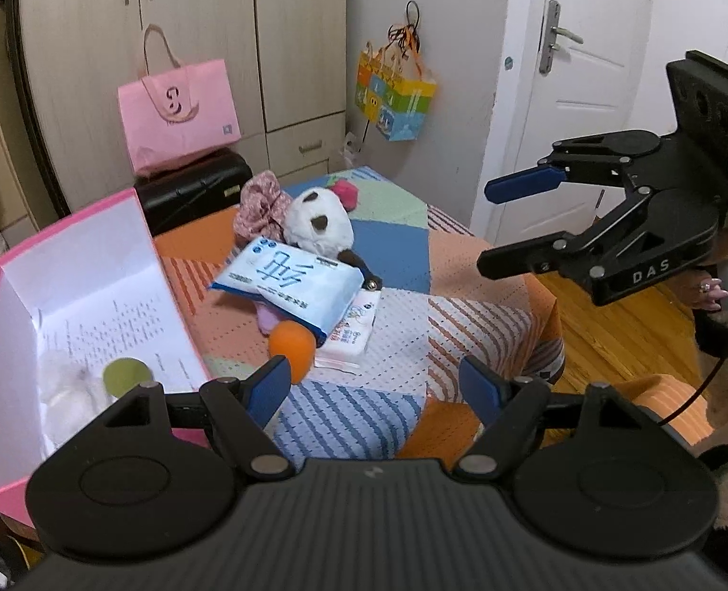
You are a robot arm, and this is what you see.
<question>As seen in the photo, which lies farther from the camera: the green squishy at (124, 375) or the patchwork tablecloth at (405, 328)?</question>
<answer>the patchwork tablecloth</answer>
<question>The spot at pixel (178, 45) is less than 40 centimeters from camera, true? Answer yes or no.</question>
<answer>no</answer>
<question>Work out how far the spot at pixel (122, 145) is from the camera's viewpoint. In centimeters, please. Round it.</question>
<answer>78 centimeters</answer>
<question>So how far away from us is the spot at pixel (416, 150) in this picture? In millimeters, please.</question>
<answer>1045 millimeters</answer>
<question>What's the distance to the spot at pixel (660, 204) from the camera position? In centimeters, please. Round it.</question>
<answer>12 centimeters</answer>
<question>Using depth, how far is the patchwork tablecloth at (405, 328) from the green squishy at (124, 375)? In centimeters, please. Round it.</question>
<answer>26 centimeters</answer>
